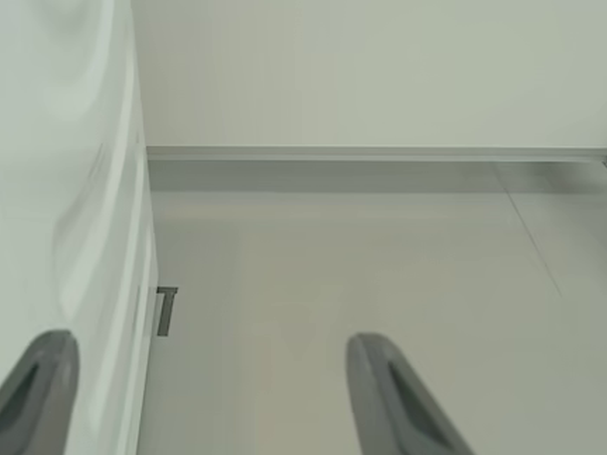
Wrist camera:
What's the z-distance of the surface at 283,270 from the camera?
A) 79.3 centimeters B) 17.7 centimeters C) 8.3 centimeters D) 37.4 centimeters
A
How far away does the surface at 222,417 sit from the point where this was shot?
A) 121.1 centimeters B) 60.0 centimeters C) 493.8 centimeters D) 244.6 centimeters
B
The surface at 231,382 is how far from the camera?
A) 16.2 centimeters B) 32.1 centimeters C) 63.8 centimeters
C
